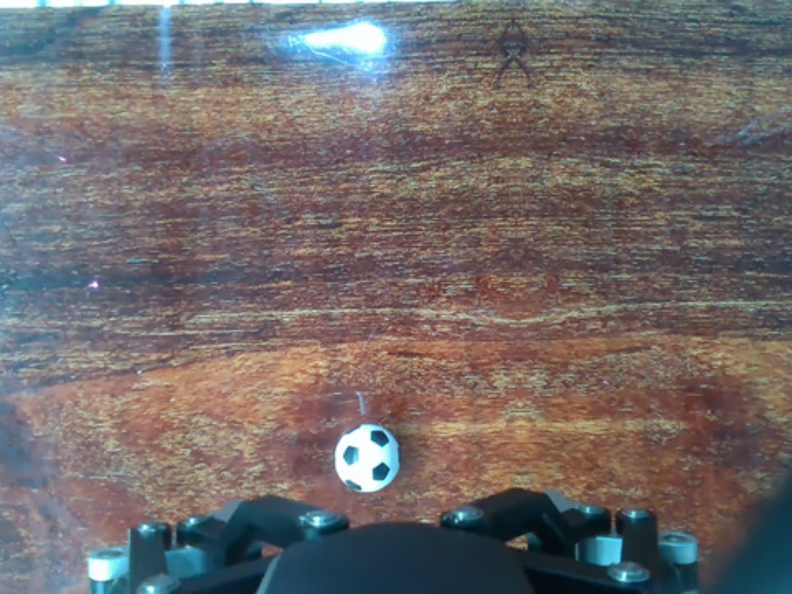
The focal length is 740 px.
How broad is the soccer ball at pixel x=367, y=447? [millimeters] about 33 millimeters
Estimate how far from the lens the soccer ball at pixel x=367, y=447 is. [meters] about 0.392 meters
